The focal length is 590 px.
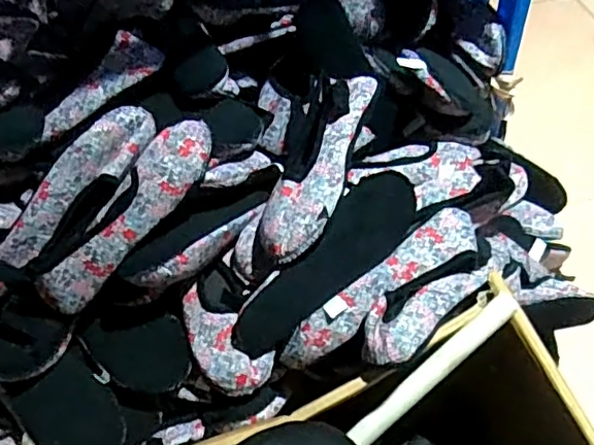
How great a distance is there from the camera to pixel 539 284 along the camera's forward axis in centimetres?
78.7

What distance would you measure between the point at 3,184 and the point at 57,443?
1.008 ft

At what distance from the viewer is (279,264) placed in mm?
647

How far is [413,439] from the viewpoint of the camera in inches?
29.62

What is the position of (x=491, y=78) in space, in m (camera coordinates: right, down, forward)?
(0.290, -0.214, 0.882)

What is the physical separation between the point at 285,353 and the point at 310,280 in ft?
0.278

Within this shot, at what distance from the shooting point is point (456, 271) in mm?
633

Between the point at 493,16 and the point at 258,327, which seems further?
the point at 493,16

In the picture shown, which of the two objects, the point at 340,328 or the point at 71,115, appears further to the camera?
the point at 71,115

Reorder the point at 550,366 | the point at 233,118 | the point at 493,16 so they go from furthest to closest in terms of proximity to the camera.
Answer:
the point at 493,16 > the point at 233,118 > the point at 550,366

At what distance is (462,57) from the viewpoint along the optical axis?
870 mm

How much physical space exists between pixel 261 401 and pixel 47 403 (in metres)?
0.239

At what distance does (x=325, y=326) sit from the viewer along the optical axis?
0.633 meters

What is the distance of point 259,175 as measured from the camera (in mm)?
729

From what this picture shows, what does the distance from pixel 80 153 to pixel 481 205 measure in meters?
0.466

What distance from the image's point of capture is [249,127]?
71.8 centimetres

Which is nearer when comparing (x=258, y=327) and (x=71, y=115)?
(x=258, y=327)

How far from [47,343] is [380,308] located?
381 millimetres

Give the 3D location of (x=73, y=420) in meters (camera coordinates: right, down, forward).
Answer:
(-0.250, 0.223, 0.670)

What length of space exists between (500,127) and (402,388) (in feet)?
1.758

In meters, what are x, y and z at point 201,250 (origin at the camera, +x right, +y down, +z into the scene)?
(-0.106, 0.032, 0.662)

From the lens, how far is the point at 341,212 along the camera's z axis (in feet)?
2.196

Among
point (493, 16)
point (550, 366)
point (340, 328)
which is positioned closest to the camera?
point (550, 366)
